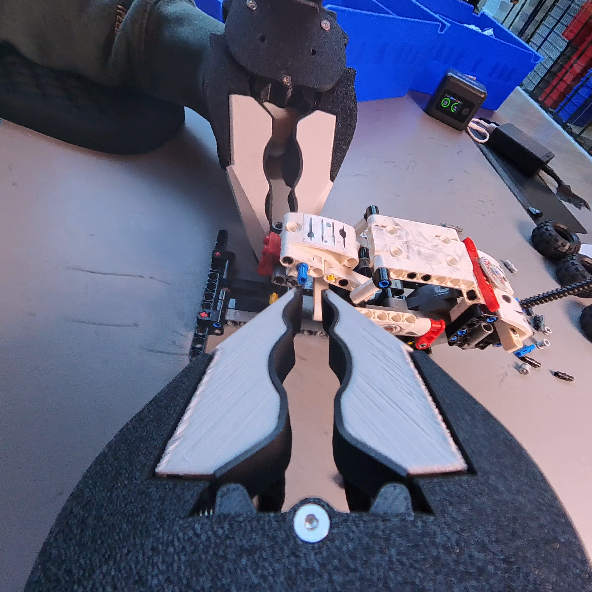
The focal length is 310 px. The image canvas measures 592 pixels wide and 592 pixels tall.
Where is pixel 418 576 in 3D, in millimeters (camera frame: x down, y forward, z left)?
(41, 41, -18)

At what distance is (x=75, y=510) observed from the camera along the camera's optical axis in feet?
0.185

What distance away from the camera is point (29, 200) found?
226 mm

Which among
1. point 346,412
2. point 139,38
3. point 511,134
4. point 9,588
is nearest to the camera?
point 346,412

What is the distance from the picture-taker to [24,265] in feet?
0.646

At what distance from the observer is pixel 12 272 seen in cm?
19.3

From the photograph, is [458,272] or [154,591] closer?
[154,591]

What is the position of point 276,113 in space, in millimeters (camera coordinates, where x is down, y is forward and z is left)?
(-119, 220, 11)

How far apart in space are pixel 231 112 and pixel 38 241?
0.473 feet

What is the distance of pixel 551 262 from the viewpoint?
1.216 ft

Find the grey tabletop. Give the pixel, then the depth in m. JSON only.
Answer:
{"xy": [65, 314], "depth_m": 0.185}

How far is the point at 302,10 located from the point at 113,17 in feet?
0.501

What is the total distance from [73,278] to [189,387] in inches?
6.32

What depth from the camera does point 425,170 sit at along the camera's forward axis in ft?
1.379

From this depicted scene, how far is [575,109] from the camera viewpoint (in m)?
3.725

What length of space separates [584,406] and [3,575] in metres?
0.382

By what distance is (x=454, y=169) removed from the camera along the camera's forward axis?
0.449 m
